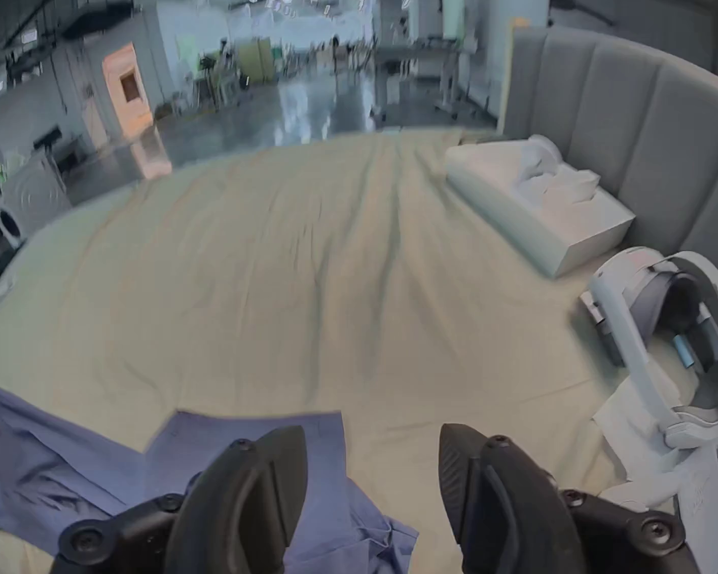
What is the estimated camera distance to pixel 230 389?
260 millimetres

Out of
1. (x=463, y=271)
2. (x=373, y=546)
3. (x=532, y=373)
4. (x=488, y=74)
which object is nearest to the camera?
(x=373, y=546)

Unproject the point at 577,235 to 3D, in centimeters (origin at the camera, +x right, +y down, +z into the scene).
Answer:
(27.5, -7.1, 29.6)

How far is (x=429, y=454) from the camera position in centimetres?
20.7

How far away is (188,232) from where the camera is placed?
1.523ft

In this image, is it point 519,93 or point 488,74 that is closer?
point 519,93

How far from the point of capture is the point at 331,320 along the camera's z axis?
308 mm

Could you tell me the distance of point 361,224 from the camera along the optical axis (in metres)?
0.423

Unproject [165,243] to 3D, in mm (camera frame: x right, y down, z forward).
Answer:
(-352, -84, 449)

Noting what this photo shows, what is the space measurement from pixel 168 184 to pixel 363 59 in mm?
6363

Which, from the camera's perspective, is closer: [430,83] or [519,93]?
[519,93]

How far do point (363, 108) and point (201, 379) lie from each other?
3.419 m

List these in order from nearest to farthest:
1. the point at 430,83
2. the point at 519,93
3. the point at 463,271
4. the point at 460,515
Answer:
the point at 460,515
the point at 463,271
the point at 519,93
the point at 430,83

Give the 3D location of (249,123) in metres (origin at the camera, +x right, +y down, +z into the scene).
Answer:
(-1.381, -2.067, 3.127)

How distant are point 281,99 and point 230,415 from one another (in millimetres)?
4956

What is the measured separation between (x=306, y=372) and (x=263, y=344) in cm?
6.1

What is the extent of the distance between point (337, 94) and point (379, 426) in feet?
15.083

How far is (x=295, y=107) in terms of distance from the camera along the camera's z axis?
3.393 m

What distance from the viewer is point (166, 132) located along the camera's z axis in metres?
3.911

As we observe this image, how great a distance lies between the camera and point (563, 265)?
0.313 metres

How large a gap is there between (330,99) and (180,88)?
396.1cm

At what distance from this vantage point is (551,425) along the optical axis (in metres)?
0.207

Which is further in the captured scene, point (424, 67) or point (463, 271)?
point (424, 67)
